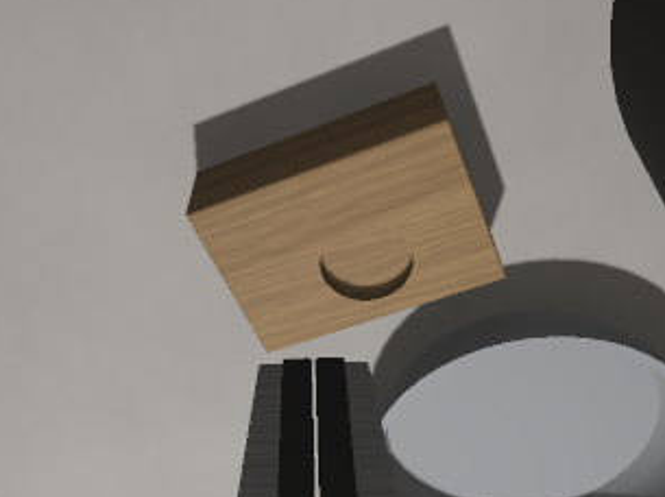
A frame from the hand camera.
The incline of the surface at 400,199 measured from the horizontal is 0°.
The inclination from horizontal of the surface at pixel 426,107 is 90°.
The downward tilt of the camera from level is 55°.
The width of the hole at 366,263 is 1.1 in.
